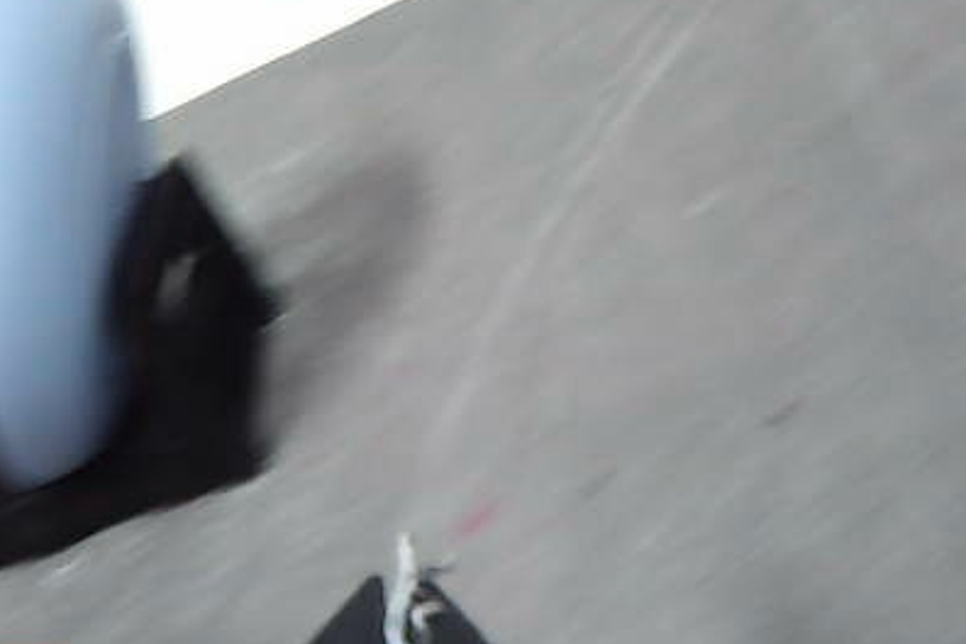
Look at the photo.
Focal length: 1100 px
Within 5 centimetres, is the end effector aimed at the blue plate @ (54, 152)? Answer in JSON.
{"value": false}

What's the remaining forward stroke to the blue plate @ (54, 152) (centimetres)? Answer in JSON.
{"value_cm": 19.2}

